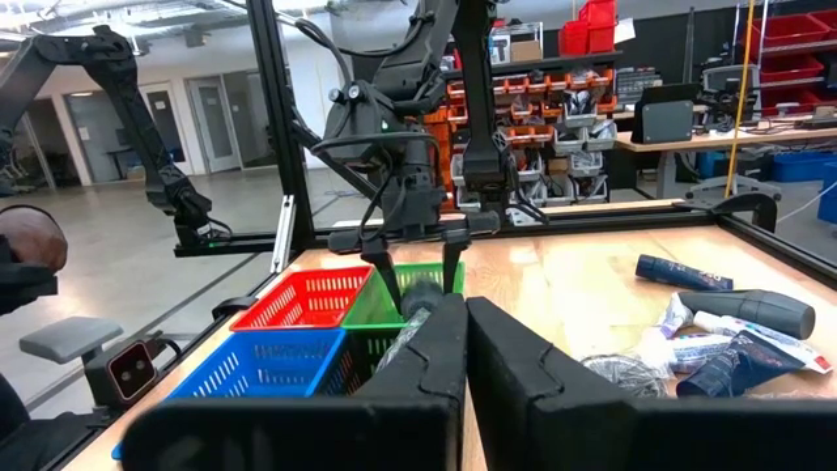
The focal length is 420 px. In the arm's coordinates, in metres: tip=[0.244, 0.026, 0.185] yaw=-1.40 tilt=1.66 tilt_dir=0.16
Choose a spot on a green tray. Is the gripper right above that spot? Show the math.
Green tray: at (373, 313)
Going straight down, the gripper lands: below the image
Offset right in the image: about -0.080 m
Offset up in the image: about 0.324 m
Image right, in the arm's axes = (cos(yaw), sin(yaw)) = (cos(-1.40), sin(-1.40)) = (0.170, -0.985)
Image up, in the arm's axes = (-sin(yaw), cos(yaw)) = (0.985, 0.170)
Move = offset right * image right + offset up * image up = -0.080 * (0.170, -0.985) + 0.324 * (0.985, 0.170) = (0.306, 0.134) m
Goal = tip + move = (0.244, 0.026) + (0.306, 0.134) = (0.550, 0.160) m
Length of the move = sqrt(0.306^2 + 0.134^2) = 0.334 m
Lined up (within 0.02 m)? 0.334 >= 0.02, so no
